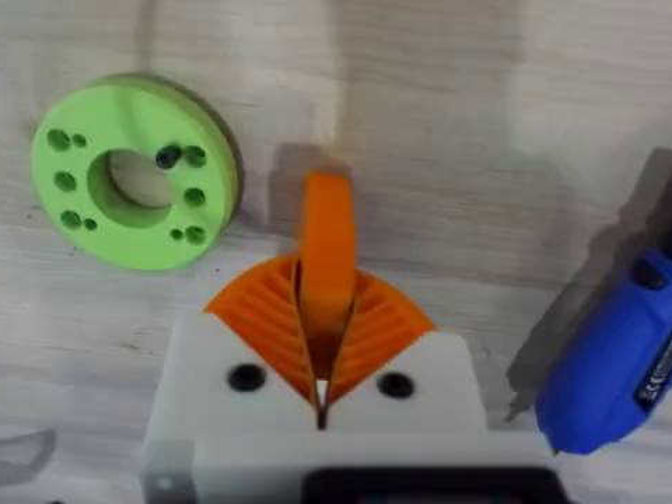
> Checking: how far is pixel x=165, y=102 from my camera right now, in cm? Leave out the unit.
19.9
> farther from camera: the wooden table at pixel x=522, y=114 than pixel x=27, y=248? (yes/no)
no
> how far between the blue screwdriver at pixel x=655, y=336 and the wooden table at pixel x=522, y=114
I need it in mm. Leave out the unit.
111
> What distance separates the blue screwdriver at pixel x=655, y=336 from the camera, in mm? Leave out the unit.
228
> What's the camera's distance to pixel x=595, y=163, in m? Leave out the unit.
0.230
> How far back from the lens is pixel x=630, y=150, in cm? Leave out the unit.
22.7
